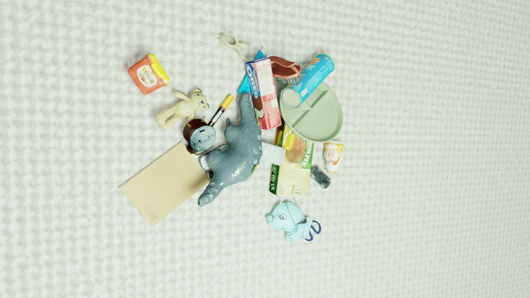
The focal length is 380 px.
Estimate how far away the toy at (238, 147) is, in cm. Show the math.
Edge pixels: (256, 117), (199, 206)
Actual size ≈ 30.1 cm
Size in the image = sqrt((256 - 199)^2 + (206 - 117)^2) = 106 px
Depth = focal length * actual size / size in the image = 380 * 30.1 / 106 = 107.9 cm
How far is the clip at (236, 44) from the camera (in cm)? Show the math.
Edge pixels: (220, 32), (245, 59)
Actual size ≈ 10.6 cm
Size in the image = sqrt((245 - 220)^2 + (59 - 32)^2) = 37 px
Depth = focal length * actual size / size in the image = 380 * 10.6 / 37 = 108.9 cm
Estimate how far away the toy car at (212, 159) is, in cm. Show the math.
Edge pixels: (199, 162), (228, 147)
Actual size ≈ 9.6 cm
Size in the image = sqrt((228 - 199)^2 + (162 - 147)^2) = 33 px
Depth = focal length * actual size / size in the image = 380 * 9.6 / 33 = 110.5 cm
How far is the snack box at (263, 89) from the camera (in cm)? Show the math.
Edge pixels: (257, 59), (270, 129)
Actual size ≈ 21.2 cm
Size in the image = sqrt((270 - 257)^2 + (129 - 59)^2) = 71 px
Depth = focal length * actual size / size in the image = 380 * 21.2 / 71 = 113.5 cm
